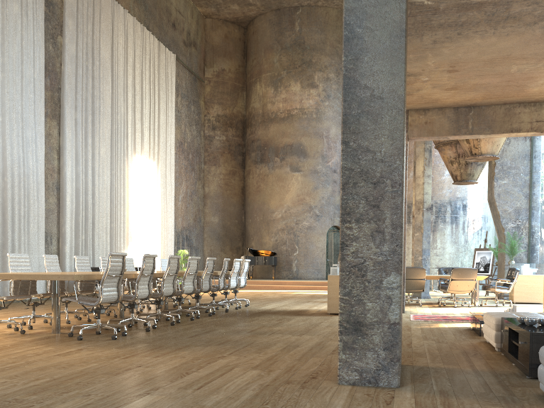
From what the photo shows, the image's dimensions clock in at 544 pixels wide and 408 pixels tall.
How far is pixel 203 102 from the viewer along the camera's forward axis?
27.7m

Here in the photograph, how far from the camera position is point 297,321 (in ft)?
32.0

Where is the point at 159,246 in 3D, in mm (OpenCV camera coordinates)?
(-3923, 1480, 21676)

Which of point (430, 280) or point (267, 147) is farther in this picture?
point (267, 147)

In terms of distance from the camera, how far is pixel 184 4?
84.0 feet

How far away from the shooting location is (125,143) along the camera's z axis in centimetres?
1934

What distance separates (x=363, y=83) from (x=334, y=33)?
920 inches

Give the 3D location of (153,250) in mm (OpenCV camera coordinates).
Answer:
(-4084, 1603, 21319)

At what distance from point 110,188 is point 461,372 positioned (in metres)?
14.8

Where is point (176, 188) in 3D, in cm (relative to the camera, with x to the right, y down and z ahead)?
(-368, -59, 2406)

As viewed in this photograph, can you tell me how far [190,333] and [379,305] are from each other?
3861 millimetres

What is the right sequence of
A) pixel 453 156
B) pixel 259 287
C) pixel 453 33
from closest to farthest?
pixel 453 33 → pixel 453 156 → pixel 259 287

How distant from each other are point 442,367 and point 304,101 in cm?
2201

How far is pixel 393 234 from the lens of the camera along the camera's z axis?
4537mm

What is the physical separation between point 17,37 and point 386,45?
464 inches

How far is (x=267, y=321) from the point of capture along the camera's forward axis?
9.81 metres

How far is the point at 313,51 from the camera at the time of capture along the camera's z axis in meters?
26.9

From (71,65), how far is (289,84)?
39.2ft

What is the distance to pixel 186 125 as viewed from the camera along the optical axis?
83.3 ft

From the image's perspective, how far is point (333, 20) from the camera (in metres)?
27.2

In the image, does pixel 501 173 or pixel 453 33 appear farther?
pixel 501 173

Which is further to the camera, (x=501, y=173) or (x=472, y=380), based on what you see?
(x=501, y=173)

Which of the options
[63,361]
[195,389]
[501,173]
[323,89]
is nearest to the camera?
[195,389]
